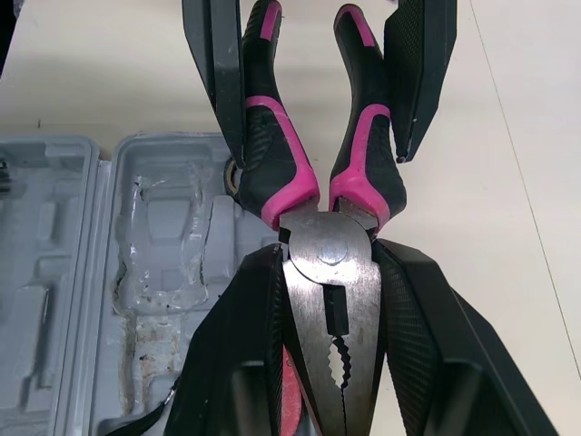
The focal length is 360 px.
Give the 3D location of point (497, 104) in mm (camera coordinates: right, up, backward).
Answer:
(173, 96, -304)

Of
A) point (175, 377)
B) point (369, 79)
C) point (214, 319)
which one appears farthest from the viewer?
point (175, 377)

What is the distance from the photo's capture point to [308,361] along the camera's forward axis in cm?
7.7

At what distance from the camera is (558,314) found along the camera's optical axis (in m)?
0.243

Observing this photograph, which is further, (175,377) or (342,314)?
(175,377)

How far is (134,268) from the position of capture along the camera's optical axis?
0.700 ft

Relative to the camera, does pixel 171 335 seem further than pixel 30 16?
No

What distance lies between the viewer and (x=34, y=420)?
0.577ft

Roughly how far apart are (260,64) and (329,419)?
101 mm

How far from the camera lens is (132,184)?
0.232 metres

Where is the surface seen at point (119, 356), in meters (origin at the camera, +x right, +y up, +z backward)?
(-0.094, -0.075, -0.193)

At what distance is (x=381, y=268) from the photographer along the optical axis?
0.271ft

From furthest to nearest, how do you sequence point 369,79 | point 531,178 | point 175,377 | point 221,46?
point 531,178 → point 175,377 → point 369,79 → point 221,46

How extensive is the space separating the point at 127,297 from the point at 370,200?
169 mm

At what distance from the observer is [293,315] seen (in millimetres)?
79

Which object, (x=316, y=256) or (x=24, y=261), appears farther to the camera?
(x=24, y=261)

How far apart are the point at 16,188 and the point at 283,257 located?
8.59 inches

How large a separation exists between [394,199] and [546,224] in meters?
0.235

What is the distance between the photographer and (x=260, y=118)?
0.343 ft

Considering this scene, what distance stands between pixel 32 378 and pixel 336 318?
18.5cm

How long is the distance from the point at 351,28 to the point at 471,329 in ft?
0.402

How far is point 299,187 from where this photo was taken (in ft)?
0.320

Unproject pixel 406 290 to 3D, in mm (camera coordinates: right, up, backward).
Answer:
(21, -14, -68)
